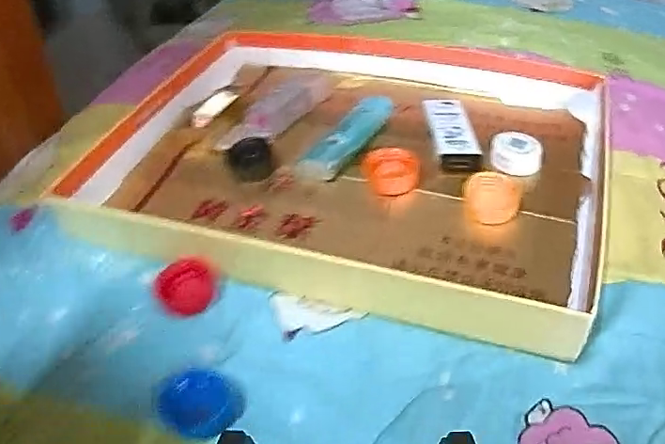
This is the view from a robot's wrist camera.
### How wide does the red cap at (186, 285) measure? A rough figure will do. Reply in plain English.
The width across the red cap at (186, 285) works out to 0.03 metres.

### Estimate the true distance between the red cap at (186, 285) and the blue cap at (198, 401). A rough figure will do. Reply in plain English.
Taking depth into account, the red cap at (186, 285) and the blue cap at (198, 401) are 0.07 metres apart.

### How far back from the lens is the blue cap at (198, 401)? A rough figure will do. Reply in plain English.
The blue cap at (198, 401) sits 0.24 metres from the camera.

